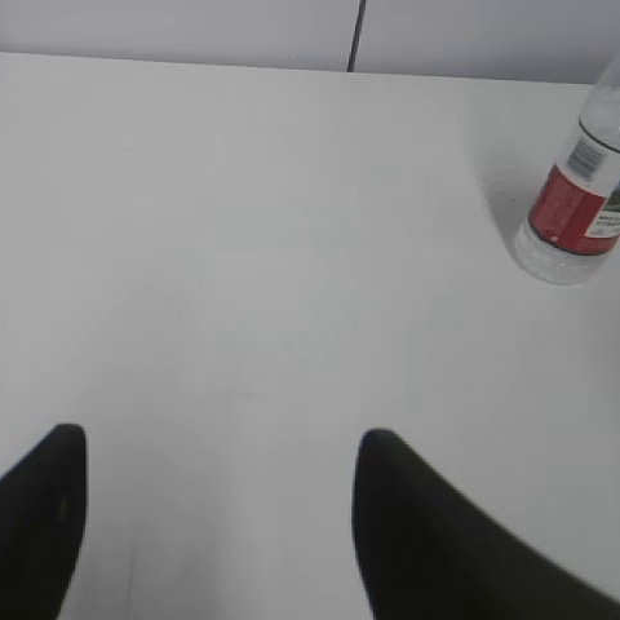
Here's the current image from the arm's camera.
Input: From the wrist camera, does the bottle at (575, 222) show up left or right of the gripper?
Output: Right
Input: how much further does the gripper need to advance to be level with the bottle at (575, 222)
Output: 27.5 cm
